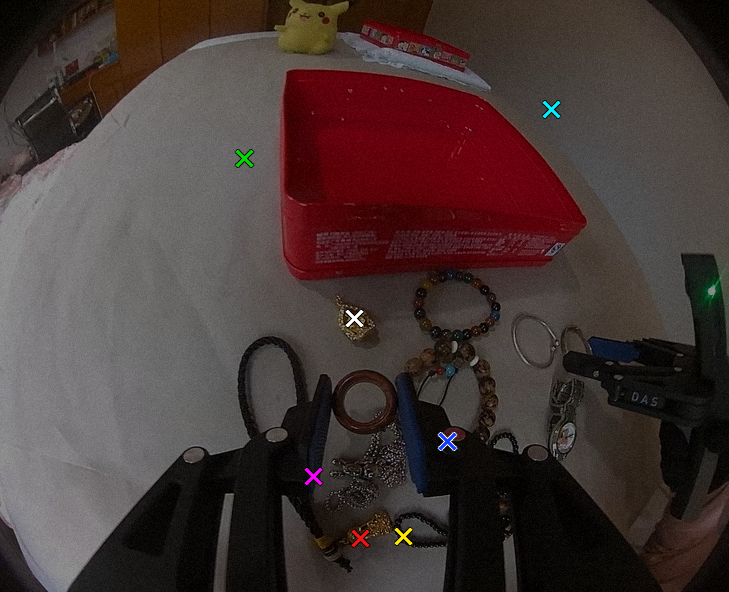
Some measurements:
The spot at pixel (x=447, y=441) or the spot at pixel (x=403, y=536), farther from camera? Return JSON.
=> {"value": "spot at pixel (x=403, y=536)"}
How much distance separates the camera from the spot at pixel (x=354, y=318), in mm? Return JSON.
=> {"value_mm": 171}
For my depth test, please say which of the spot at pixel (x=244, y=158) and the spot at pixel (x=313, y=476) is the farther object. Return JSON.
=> {"value": "spot at pixel (x=244, y=158)"}
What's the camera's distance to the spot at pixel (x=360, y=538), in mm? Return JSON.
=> {"value_mm": 115}
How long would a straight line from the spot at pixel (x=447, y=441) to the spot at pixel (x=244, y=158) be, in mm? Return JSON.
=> {"value_mm": 272}
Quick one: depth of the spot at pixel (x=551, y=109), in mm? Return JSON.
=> {"value_mm": 748}
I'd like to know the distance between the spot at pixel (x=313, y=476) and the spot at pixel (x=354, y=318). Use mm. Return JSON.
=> {"value_mm": 110}
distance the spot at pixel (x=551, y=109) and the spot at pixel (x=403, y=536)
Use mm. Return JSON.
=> {"value_mm": 1396}
